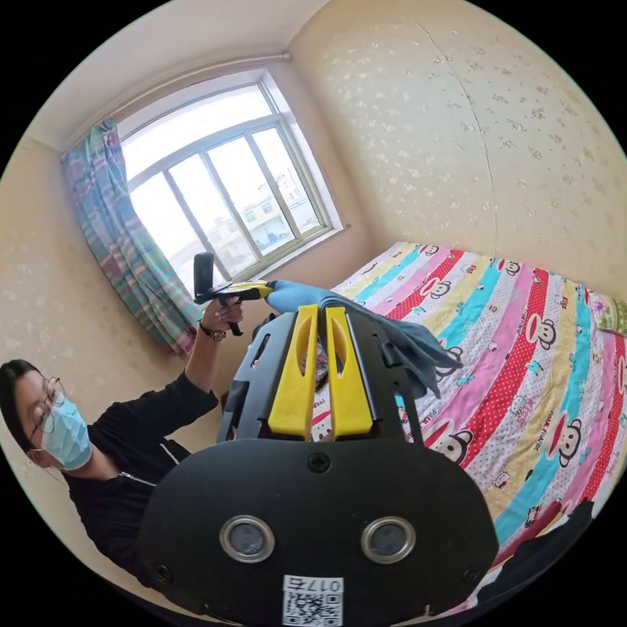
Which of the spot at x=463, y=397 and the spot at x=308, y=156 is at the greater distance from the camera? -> The more distant is the spot at x=308, y=156.
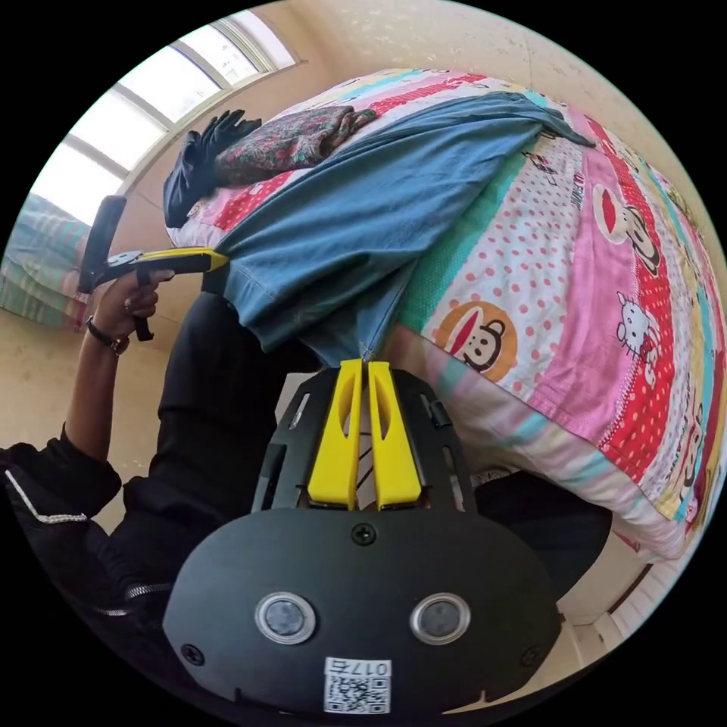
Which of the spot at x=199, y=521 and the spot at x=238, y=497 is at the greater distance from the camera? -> The more distant is the spot at x=238, y=497.
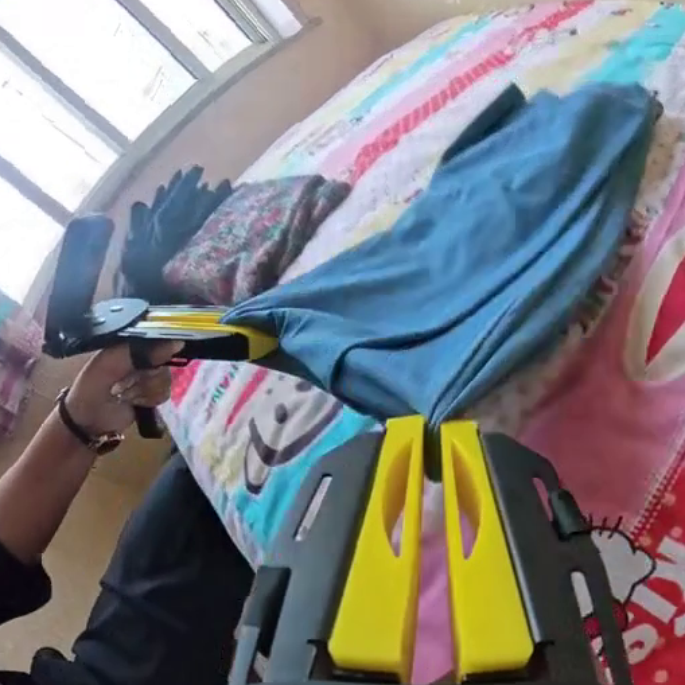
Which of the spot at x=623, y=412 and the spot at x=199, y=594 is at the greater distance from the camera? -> The more distant is the spot at x=199, y=594.
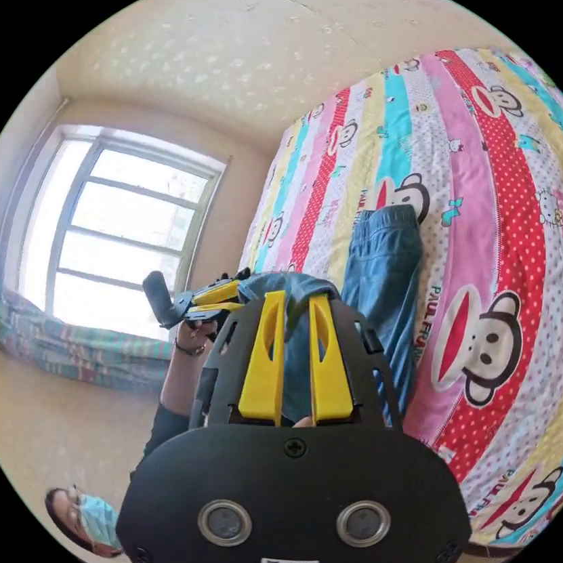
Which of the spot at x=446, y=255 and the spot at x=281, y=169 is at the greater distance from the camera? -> The more distant is the spot at x=281, y=169.
